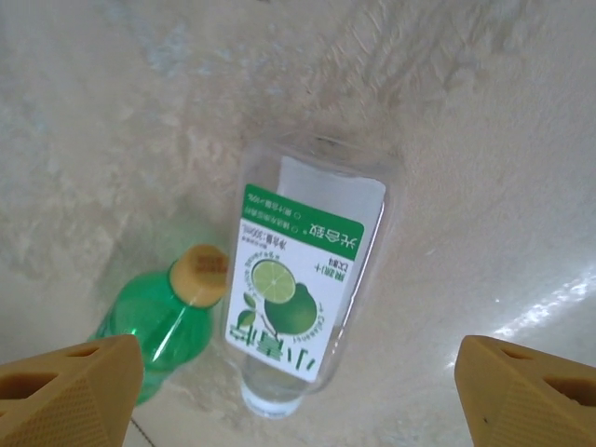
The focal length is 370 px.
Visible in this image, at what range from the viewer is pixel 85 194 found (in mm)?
259

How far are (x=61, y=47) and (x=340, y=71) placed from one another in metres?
0.171

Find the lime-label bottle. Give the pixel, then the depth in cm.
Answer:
(307, 270), 15.6 cm

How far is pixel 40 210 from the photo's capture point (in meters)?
0.289

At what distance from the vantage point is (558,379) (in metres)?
0.069

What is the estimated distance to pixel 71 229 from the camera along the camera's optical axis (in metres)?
0.282

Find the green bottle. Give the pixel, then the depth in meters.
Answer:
(150, 330), 0.197 meters

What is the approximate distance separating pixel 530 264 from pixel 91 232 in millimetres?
280

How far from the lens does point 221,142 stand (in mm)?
197

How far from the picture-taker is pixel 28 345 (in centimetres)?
39.6

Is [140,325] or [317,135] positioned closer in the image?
[317,135]

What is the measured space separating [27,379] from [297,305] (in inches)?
4.28

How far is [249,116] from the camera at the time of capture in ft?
0.605

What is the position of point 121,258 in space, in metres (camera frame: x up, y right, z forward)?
(-0.028, -0.129, 0.271)

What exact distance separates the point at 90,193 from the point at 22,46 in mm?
97

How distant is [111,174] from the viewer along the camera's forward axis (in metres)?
0.240

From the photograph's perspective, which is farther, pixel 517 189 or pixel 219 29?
pixel 219 29

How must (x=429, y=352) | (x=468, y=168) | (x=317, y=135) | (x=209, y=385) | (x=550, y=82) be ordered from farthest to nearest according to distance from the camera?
(x=209, y=385) > (x=429, y=352) > (x=317, y=135) > (x=468, y=168) > (x=550, y=82)

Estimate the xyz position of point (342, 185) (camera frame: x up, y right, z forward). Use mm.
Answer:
(13, 18, 138)
